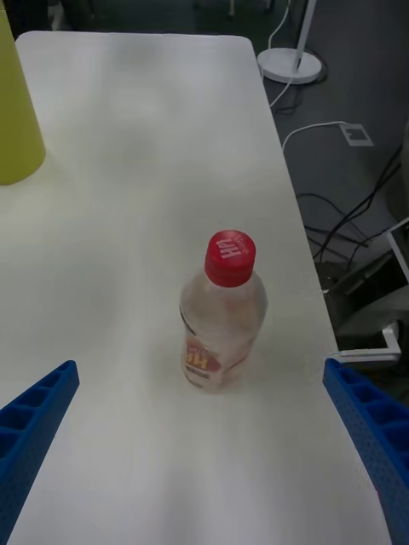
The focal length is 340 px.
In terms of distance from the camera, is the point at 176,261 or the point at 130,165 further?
the point at 130,165

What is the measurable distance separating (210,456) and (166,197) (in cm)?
37.2

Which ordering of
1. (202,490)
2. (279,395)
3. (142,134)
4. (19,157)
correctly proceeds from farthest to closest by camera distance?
1. (142,134)
2. (19,157)
3. (279,395)
4. (202,490)

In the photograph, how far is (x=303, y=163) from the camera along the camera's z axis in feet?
5.87

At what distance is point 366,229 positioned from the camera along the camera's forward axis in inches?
60.53

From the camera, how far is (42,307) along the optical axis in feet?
1.36

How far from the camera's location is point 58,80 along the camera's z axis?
0.74 meters

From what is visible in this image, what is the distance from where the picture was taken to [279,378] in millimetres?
375

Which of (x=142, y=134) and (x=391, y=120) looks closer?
(x=142, y=134)

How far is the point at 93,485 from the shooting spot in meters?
0.31

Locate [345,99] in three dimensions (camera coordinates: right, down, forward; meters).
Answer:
(0.928, -1.142, 2.162)

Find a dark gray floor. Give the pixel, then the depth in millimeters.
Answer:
(341, 94), 2203 millimeters

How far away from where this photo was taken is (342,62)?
2460 millimetres

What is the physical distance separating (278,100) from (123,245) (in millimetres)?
2077

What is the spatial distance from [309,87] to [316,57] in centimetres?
34.5

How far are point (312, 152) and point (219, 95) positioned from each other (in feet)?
4.21

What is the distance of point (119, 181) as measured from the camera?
55.2 cm

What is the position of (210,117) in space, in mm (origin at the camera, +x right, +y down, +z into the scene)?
(14, -317, 672)
